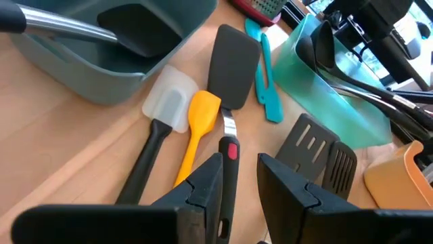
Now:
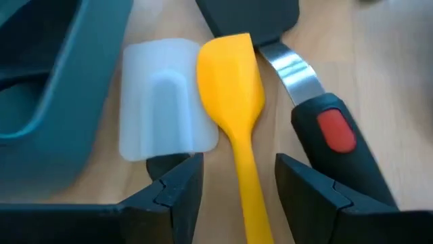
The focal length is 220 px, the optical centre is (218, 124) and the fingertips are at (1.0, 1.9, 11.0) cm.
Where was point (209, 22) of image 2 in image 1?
[208, 82]
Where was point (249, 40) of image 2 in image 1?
[219, 102]
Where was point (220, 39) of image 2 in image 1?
[208, 93]
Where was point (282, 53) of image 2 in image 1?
[229, 116]
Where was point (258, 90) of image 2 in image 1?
[212, 124]
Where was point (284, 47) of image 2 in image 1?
[231, 115]
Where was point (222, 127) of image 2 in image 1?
[191, 127]
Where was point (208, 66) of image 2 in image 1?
[198, 100]
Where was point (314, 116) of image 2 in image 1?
[228, 143]
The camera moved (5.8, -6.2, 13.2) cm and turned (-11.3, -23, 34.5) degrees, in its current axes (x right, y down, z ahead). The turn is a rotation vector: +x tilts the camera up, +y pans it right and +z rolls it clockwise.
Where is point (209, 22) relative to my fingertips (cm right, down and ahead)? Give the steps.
In image 1: (208, 82)
Lens distortion: small
Without the rotation = (208, 82) rotated by (11.3, 23, -34.5) degrees = (257, 21)
Disparity in x = 257 - 209 = 48 px
Pixels from centre = 257 - 218 = 39 px
Depth = (focal length * move right - pixels from centre * move ahead) / disparity = (220 * 5.8 - 39 * 13.2) / 48 = (1276 - 514.8) / 48 = 761.2 / 48 = 15.9 cm
Right of the camera = (x - centre x) * depth / focal length = (209 - 218) * 15.9 / 220 = -0.7 cm
Down from the camera = (y - centre y) * depth / focal length = (22 - 124) * 15.9 / 220 = -7.4 cm
Offset = (right, down, depth) - fingertips = (-0.7, -7.4, 15.9) - (1.0, 1.9, 11.0) = (-1.7, -9.3, 4.9) cm
Between the fingers? no
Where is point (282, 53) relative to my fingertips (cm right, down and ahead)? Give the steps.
In image 1: (229, 116)
Lens distortion: small
Without the rotation = (229, 116) rotated by (11.3, 23, -34.5) degrees = (299, 37)
Disparity in x = 299 - 282 = 17 px
Pixels from centre = 299 - 218 = 81 px
Depth = (focal length * move right - pixels from centre * move ahead) / disparity = (220 * 5.8 - 81 * 13.2) / 17 = (1276 - 1069.2) / 17 = 206.8 / 17 = 12.2 cm
Right of the camera = (x - centre x) * depth / focal length = (282 - 218) * 12.2 / 220 = 3.5 cm
Down from the camera = (y - centre y) * depth / focal length = (53 - 124) * 12.2 / 220 = -3.9 cm
Offset = (right, down, depth) - fingertips = (3.5, -3.9, 12.2) - (1.0, 1.9, 11.0) = (2.5, -5.8, 1.2) cm
Between the fingers? no
